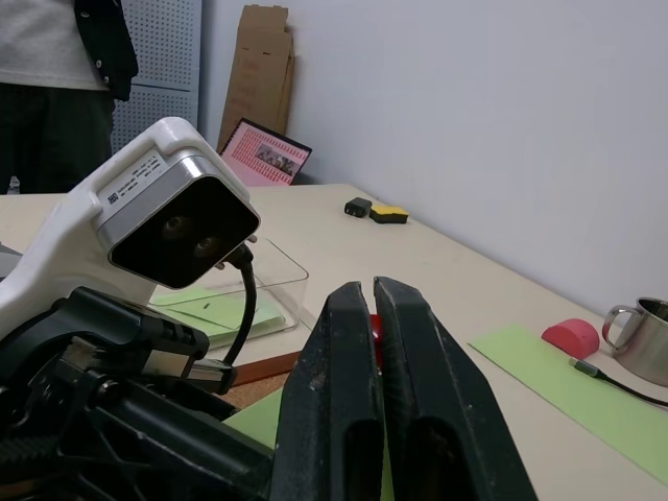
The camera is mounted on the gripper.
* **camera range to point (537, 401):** 0.374 meters
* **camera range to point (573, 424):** 0.355 meters
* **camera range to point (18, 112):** 0.861 meters
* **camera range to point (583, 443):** 0.335 meters
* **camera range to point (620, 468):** 0.317 meters
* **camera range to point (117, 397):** 0.104 meters
